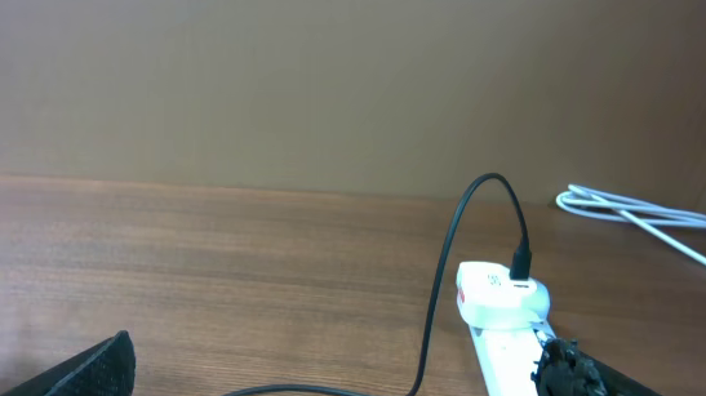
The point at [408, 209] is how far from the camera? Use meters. That's 0.609 m.
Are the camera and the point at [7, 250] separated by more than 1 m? no
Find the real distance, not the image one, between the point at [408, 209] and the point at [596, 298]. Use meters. Somewhere around 0.257 m.
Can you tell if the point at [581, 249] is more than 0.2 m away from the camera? yes
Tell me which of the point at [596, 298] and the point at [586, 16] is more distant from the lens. That would be the point at [586, 16].
